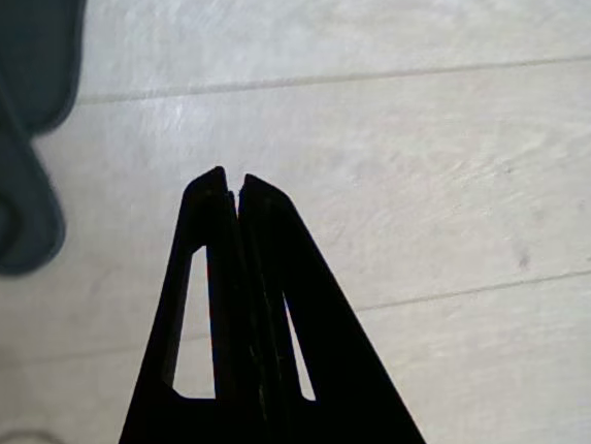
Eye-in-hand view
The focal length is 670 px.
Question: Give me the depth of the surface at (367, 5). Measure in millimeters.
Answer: The distance between the lens and the surface at (367, 5) is 543 mm.

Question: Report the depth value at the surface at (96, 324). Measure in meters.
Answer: The range from the camera to the surface at (96, 324) is 0.512 m.

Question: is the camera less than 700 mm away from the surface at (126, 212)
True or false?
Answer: true

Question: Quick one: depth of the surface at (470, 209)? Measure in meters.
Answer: The camera is separated from the surface at (470, 209) by 0.618 m.

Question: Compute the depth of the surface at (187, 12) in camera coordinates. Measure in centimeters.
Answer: The camera is separated from the surface at (187, 12) by 49.0 cm.

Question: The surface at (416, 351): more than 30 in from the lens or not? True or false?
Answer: false

